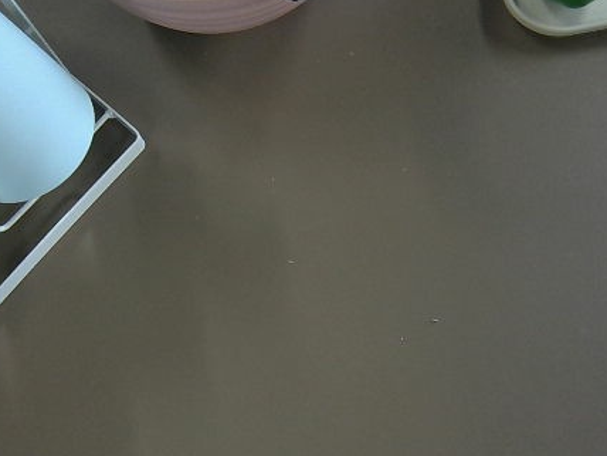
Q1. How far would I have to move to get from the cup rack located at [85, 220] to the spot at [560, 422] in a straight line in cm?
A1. Roughly 30.2 centimeters.

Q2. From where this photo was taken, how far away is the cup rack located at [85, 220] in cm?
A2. Roughly 40.2 centimeters.

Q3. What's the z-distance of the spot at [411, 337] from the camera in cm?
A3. Roughly 38.3 centimeters.

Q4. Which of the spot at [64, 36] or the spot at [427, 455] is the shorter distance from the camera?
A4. The spot at [427, 455].

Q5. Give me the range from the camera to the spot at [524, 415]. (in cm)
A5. Roughly 37.2 centimeters.

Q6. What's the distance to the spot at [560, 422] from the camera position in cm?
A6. Roughly 37.0 centimeters.

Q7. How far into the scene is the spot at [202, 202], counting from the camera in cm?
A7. Roughly 40.5 centimeters.

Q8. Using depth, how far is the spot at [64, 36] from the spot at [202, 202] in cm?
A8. Roughly 14.7 centimeters.

